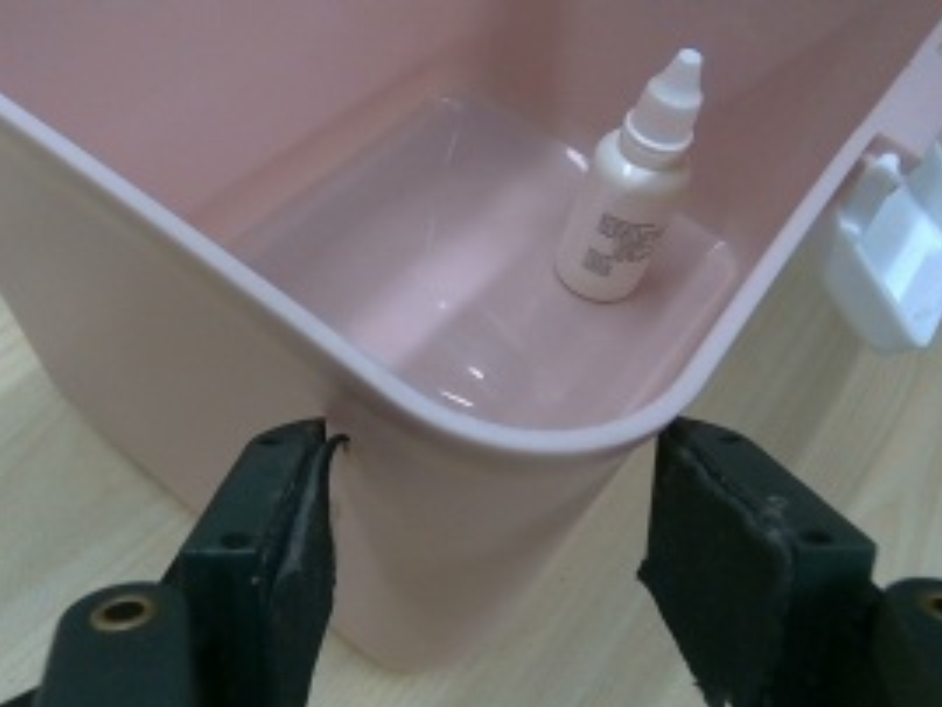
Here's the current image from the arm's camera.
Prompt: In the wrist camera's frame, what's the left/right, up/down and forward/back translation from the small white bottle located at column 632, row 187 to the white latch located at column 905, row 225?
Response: 28 mm to the right; 33 mm down; 86 mm back

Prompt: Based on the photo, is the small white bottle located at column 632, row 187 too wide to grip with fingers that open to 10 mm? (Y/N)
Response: Y

